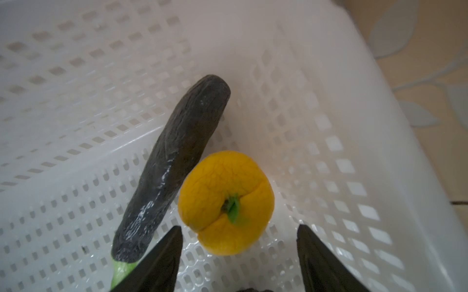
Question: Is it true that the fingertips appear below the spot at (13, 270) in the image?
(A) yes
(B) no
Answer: B

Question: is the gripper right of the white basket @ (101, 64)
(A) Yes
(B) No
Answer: A

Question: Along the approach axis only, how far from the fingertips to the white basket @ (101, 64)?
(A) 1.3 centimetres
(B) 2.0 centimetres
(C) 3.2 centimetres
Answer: C

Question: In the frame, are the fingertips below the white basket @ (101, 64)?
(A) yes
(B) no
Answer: A

